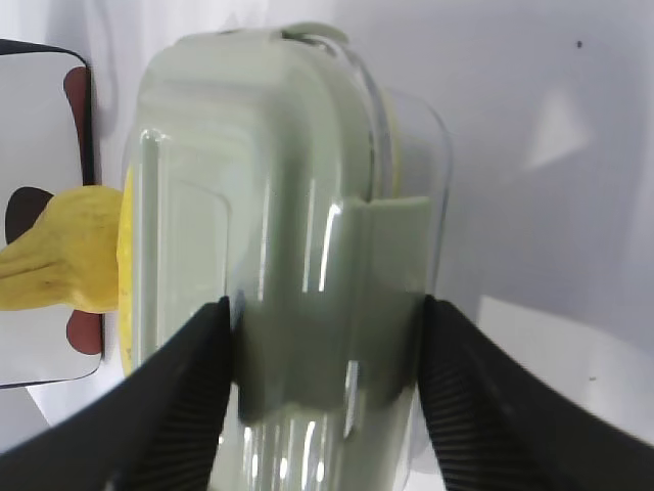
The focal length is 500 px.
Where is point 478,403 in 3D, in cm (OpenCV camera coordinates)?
(2.4, 2.8, 8.0)

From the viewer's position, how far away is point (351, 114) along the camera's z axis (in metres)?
0.094

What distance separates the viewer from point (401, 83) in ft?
0.507

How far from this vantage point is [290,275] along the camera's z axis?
0.321ft

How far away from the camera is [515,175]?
130 millimetres

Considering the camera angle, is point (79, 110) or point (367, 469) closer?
point (367, 469)

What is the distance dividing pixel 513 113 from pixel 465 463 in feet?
0.279

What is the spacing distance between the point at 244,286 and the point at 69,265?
0.601 feet

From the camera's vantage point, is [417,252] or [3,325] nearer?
[417,252]

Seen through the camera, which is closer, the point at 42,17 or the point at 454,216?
the point at 454,216

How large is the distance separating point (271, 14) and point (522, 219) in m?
0.130

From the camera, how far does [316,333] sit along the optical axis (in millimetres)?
97

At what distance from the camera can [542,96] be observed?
0.405ft

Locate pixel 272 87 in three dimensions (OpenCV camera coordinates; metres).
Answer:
(-0.011, -0.028, 0.100)

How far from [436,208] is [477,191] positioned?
0.014 meters

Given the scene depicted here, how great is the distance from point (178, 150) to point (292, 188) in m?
0.050

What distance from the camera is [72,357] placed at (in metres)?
0.368

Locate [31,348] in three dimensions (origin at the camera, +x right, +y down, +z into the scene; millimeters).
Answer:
(-204, 83, 346)

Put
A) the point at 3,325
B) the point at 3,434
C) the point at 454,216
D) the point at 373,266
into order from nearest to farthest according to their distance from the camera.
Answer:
1. the point at 373,266
2. the point at 454,216
3. the point at 3,325
4. the point at 3,434

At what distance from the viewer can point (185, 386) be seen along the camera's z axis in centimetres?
8.3

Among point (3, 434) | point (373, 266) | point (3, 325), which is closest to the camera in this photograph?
point (373, 266)

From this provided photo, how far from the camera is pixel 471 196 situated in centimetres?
14.0

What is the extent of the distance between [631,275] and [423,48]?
0.269 ft
